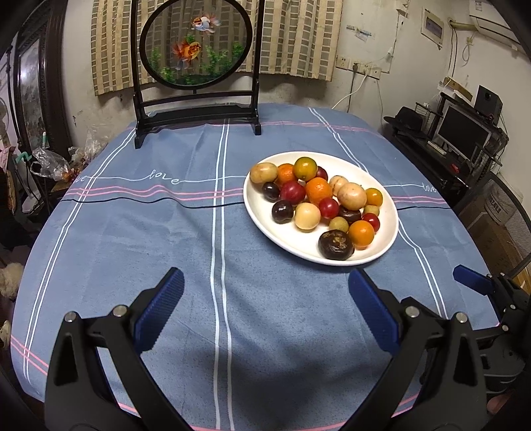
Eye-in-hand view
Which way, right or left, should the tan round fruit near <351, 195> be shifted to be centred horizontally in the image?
Left
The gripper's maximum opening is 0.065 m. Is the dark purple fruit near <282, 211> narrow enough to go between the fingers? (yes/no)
Yes
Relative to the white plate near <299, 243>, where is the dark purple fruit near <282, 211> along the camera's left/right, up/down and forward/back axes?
Left by 0.021 m, up by 0.042 m and forward by 0.014 m
